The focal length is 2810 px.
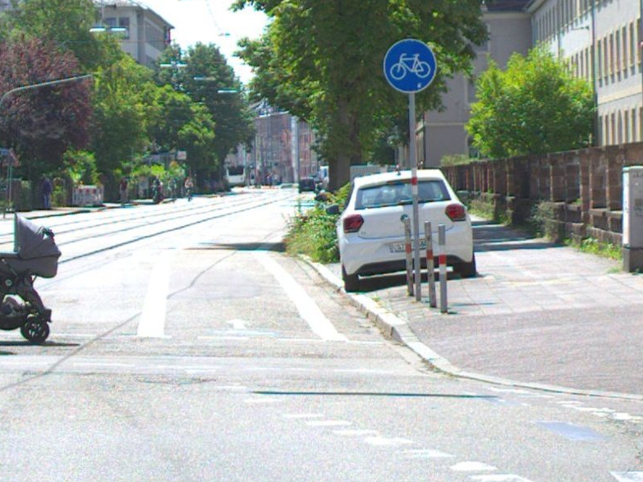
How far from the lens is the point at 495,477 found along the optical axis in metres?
13.9

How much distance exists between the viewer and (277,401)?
62.1 ft

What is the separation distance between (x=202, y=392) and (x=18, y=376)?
185cm

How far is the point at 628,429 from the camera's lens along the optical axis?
55.7ft

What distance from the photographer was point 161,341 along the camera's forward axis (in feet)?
83.8

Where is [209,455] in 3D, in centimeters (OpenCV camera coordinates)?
(-59, 113, 1496)

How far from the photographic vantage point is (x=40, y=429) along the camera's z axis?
16.8 metres

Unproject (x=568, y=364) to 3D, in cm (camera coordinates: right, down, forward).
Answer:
(198, 98, 2257)

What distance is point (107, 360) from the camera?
23.0m

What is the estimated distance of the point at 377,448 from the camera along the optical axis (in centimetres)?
1541

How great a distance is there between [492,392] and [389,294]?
13.5 m

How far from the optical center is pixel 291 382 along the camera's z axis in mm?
20782

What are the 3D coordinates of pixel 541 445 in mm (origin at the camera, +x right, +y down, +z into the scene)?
(1221, 1124, 15581)

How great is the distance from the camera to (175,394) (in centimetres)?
1952
